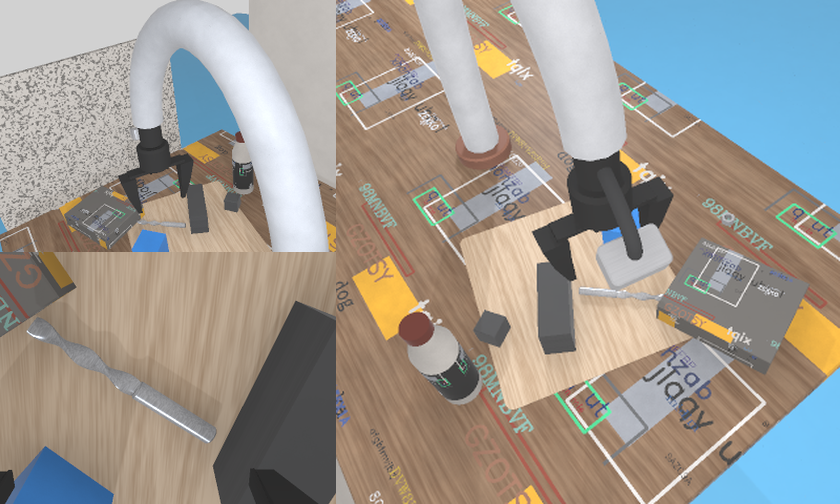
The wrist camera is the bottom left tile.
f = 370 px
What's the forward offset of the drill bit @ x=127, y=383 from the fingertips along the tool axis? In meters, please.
0.060 meters
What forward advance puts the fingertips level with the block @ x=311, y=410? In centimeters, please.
1.8 centimeters
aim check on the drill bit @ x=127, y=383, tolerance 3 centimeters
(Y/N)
Y
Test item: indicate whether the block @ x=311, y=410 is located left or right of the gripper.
right
